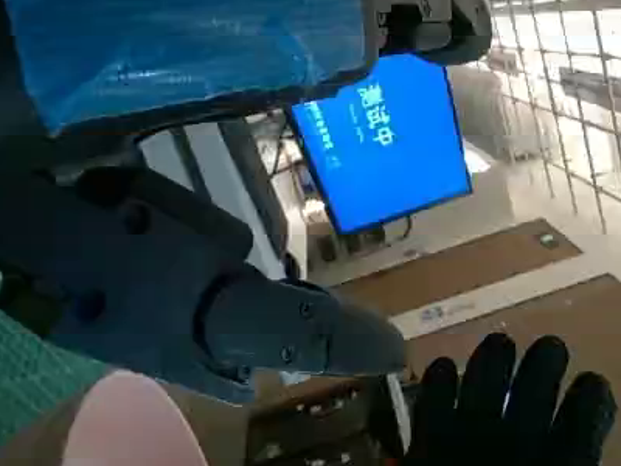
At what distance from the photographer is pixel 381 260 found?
4.607m

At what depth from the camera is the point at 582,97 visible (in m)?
4.283

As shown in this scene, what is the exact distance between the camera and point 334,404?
123.55 inches

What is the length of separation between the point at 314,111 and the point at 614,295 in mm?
2808

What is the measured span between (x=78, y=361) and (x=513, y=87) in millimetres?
5186

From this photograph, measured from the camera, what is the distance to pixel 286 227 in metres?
1.383

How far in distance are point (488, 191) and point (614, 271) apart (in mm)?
1310

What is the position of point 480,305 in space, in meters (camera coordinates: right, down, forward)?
(1.065, 0.451, 3.760)

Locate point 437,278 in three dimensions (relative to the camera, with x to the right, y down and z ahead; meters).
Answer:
(0.888, 0.318, 4.225)

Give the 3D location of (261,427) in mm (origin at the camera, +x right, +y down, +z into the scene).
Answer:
(-233, 964, 3142)

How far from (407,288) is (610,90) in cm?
195.9

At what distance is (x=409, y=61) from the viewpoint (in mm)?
1235

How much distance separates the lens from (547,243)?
4212 mm

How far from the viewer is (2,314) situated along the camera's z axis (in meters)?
0.418

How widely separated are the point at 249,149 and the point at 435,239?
11.774 feet

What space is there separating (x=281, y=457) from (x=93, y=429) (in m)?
2.753

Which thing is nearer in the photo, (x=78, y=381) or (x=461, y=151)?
(x=78, y=381)

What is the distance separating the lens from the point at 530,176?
16.894 feet

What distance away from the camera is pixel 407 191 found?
1.384 m
